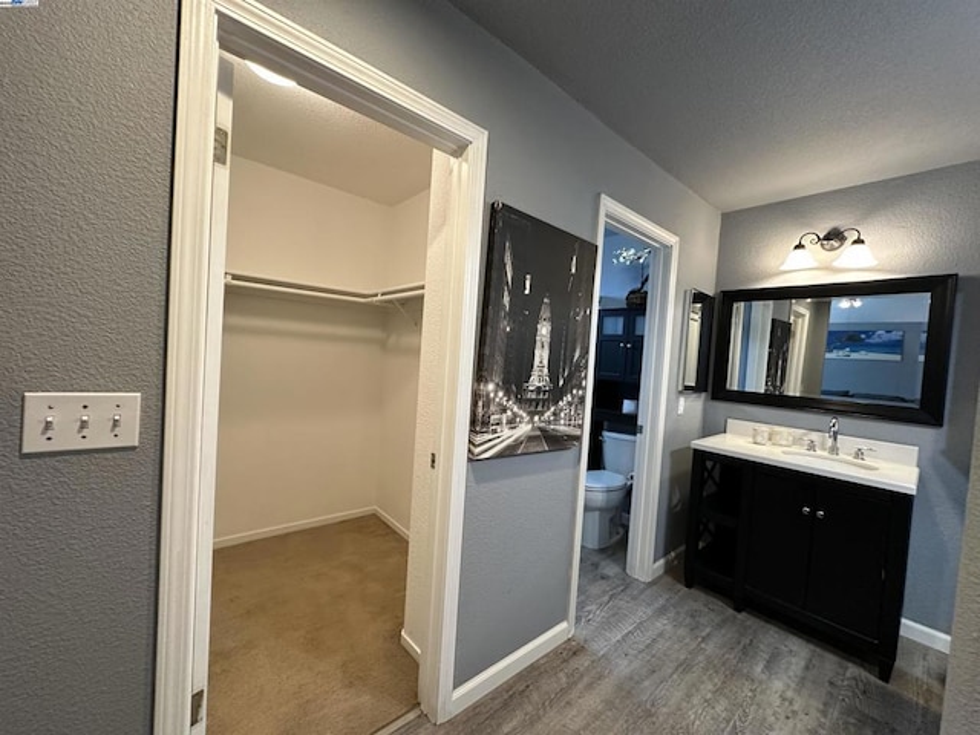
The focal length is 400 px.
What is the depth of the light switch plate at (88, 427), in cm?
79.3
